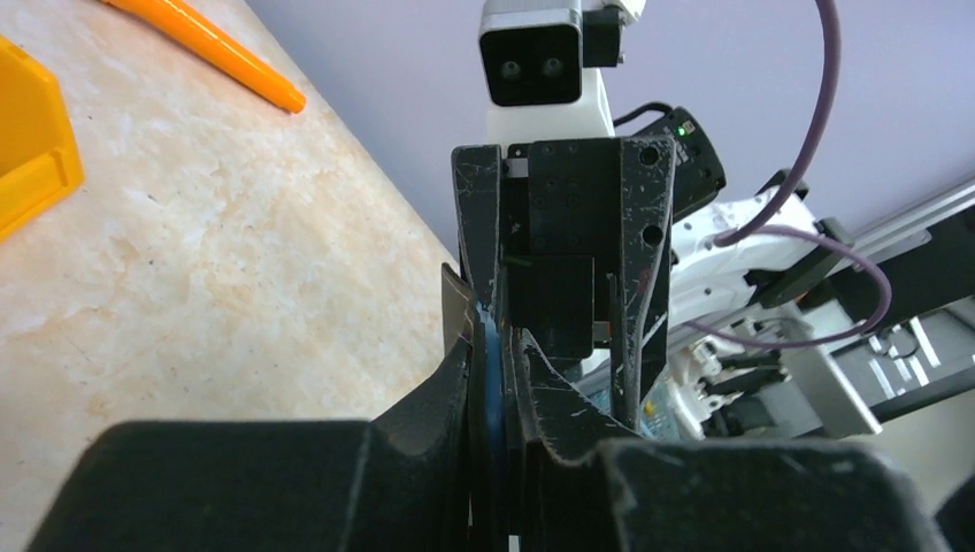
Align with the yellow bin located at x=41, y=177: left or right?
left
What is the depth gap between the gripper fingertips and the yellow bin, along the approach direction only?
5.3 inches
